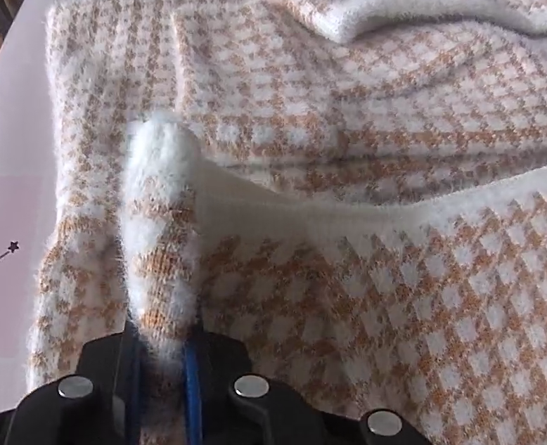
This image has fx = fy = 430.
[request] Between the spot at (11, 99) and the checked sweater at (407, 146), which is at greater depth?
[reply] the spot at (11, 99)
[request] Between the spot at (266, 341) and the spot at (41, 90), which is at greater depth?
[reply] the spot at (41, 90)
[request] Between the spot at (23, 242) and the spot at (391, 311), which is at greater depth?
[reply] the spot at (23, 242)
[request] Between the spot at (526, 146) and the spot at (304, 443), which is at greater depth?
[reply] the spot at (526, 146)
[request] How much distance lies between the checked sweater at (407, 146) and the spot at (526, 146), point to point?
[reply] 5.9 cm
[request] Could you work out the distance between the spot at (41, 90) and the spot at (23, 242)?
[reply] 11.0 cm
